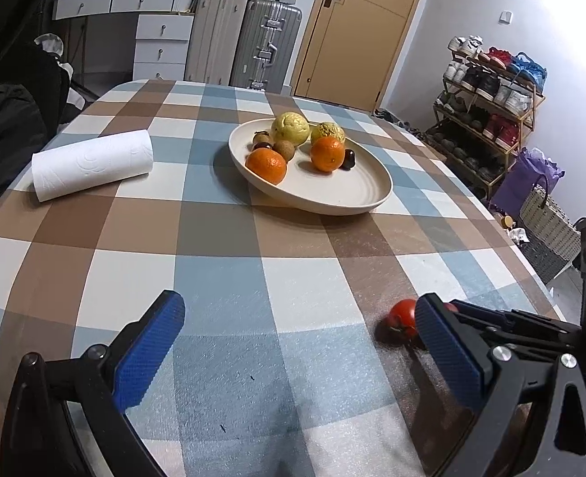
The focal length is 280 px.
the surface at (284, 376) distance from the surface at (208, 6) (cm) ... 221.4
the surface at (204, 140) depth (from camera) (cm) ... 38.1
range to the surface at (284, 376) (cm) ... 17.7
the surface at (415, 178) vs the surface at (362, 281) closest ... surface at (362, 281)
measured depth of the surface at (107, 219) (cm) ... 22.6
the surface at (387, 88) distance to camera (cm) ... 295.1
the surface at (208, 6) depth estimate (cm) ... 140.2
